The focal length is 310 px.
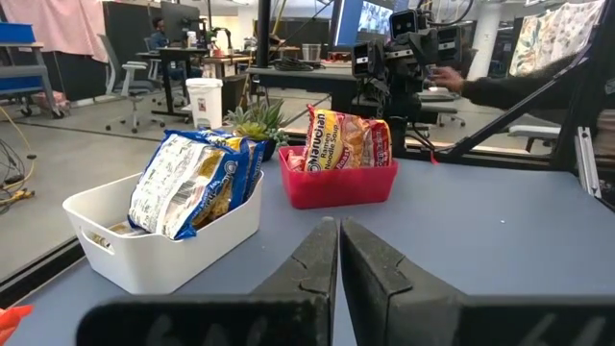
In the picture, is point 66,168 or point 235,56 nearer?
point 66,168

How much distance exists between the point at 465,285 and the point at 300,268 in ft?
1.104

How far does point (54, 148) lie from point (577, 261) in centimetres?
404.4

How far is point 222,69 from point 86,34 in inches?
69.93

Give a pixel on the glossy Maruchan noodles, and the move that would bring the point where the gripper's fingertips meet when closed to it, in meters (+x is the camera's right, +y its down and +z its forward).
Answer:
[187, 187], offset (-0.142, -0.006, 0.225)

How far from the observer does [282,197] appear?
20.70 inches

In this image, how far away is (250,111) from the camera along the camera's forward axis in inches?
27.45

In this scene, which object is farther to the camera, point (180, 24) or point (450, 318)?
point (180, 24)

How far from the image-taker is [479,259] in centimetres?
38.4

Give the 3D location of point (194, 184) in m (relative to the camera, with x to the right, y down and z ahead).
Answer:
(-0.125, 0.009, 0.336)

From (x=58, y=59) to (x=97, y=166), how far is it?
2.512 metres

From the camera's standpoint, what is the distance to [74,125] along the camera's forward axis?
388.7 centimetres

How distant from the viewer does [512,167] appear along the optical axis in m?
0.698

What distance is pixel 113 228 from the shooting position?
353 millimetres

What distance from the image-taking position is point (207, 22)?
4563 mm

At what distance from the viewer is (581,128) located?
64.0 cm

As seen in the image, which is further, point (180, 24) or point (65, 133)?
point (180, 24)

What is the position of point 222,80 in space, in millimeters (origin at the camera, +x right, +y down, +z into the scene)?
(-1189, -1295, 4208)
